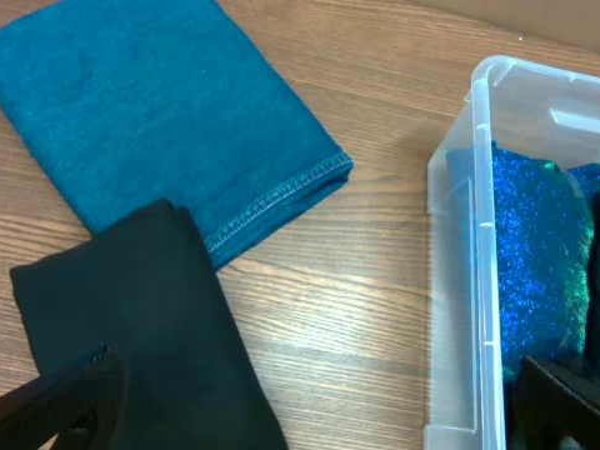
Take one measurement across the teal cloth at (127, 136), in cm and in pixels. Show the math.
Actual size ≈ 22.2 cm
Endpoints: (58, 188), (252, 45)
Apparent size = √((252 - 58)² + (188 - 45)²) = 241 px
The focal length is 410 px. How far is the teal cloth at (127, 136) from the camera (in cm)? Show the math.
Depth = focal length × actual size / apparent size = 410 × 22.2 / 241 = 37.8 cm
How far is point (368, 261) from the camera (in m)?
0.40
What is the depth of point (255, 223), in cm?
34.3
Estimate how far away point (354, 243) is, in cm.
40.6
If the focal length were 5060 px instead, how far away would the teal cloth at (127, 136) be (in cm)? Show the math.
Depth = focal length × actual size / apparent size = 5060 × 22.2 / 241 = 466.1 cm
